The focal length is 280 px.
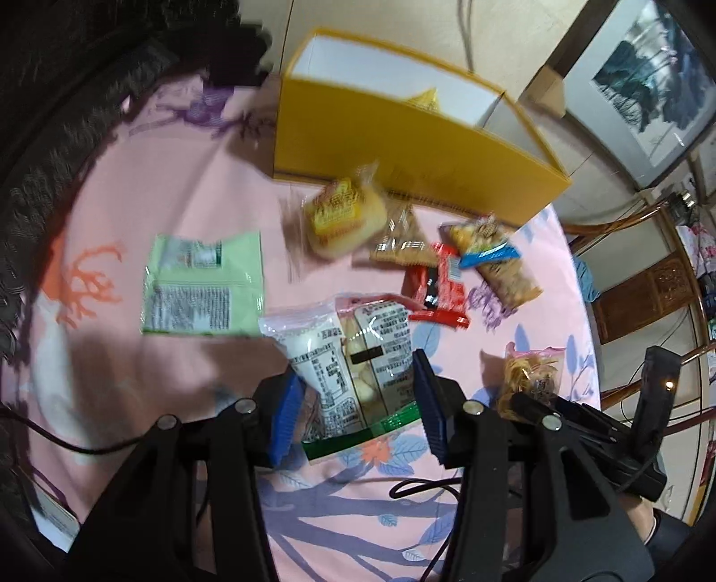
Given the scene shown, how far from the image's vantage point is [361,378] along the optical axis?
10.9 cm

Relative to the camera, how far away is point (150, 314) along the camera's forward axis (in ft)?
0.559

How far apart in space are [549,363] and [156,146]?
496 millimetres

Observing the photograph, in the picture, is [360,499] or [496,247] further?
[496,247]

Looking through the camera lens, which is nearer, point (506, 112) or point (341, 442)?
point (341, 442)

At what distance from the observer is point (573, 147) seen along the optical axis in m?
0.493

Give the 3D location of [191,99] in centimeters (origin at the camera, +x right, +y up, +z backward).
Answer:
(-25.3, 28.2, -28.9)

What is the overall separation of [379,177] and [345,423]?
0.228 m

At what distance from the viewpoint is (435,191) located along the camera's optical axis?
0.277m

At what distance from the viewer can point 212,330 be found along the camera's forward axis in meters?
0.182

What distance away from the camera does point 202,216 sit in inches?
8.83

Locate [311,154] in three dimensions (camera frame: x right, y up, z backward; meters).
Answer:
(-0.043, 0.121, -0.234)

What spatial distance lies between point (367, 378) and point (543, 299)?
12.48 inches

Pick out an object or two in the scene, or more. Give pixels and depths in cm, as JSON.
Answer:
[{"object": "tabletop", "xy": [134, 340], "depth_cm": 16.4}]

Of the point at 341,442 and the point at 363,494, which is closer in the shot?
the point at 341,442

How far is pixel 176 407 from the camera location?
0.157m

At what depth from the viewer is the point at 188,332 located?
0.577ft

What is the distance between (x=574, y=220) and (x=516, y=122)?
2.379 ft
